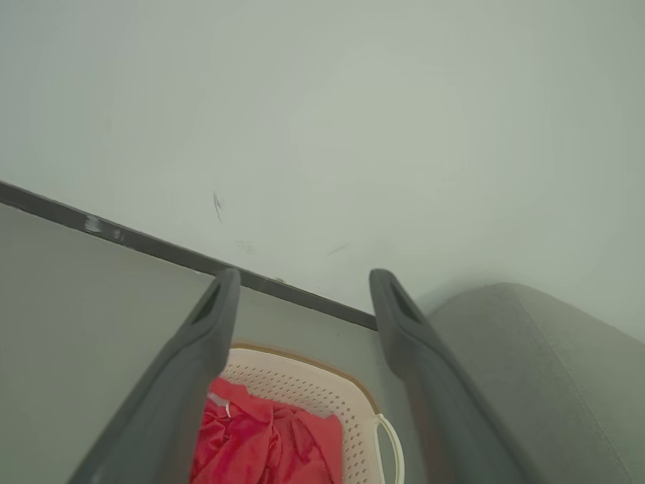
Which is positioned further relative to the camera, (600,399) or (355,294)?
(355,294)

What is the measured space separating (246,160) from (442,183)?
34.3 centimetres

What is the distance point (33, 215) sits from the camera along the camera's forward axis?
0.570 m

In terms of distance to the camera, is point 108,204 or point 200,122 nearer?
point 200,122

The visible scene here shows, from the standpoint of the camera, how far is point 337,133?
518mm

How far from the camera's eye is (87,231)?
60.5cm

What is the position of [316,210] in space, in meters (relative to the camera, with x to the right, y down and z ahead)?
(-0.012, -0.060, 0.616)

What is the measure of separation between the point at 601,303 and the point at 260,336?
33.12 inches

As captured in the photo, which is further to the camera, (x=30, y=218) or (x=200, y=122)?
(x=30, y=218)

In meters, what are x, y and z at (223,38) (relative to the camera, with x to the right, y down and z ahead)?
(-0.133, -0.272, 0.423)

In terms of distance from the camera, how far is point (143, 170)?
1.781ft

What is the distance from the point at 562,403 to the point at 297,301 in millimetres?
512

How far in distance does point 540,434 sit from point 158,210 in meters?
0.726

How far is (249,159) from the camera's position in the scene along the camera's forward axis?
0.542m

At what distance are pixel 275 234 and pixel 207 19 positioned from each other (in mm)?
371

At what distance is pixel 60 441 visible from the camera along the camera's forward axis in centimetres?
38.7

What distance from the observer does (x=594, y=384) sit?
0.504 m

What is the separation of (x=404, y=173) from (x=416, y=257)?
8.33 inches

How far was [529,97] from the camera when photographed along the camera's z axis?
49.1 cm

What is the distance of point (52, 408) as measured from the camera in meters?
0.404

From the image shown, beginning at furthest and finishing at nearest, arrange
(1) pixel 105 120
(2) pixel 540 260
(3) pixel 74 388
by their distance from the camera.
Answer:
(2) pixel 540 260
(1) pixel 105 120
(3) pixel 74 388

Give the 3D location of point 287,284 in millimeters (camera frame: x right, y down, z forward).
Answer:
(-80, 96, 750)

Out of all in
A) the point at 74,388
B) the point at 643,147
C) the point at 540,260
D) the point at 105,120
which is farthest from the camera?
the point at 540,260
